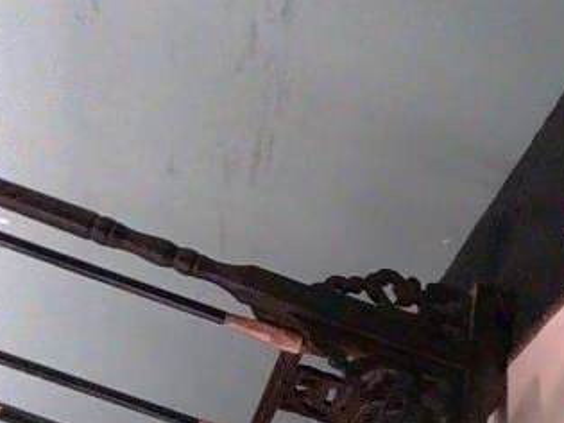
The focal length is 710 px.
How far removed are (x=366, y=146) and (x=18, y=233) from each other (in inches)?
13.28

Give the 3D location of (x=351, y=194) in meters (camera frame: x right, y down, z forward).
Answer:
(0.050, -0.012, 0.505)

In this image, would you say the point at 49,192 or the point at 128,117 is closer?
the point at 128,117

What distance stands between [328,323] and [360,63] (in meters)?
0.175

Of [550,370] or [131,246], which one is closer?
[550,370]

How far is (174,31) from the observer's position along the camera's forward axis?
443 mm

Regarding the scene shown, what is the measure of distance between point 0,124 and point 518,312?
0.395 meters

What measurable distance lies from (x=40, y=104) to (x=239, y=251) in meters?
0.186

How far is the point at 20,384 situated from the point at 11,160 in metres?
0.406

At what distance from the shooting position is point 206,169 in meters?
0.522

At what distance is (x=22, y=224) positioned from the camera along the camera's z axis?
24.67 inches

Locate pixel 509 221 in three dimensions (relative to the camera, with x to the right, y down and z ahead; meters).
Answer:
(0.138, 0.006, 0.421)

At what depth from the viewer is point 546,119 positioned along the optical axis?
1.346 feet

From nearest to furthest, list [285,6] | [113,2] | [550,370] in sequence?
[550,370] → [285,6] → [113,2]

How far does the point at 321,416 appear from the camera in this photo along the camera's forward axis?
0.403 m

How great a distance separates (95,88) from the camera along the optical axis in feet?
1.615

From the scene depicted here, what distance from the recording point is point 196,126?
0.495 metres

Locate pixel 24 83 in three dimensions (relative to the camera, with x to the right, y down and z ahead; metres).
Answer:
(-0.177, -0.088, 0.504)

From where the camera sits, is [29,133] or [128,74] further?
[29,133]

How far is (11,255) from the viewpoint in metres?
0.663

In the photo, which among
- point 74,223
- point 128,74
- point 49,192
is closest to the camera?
point 74,223

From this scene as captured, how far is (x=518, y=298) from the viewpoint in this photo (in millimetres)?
359

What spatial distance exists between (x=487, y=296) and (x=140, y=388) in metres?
0.533
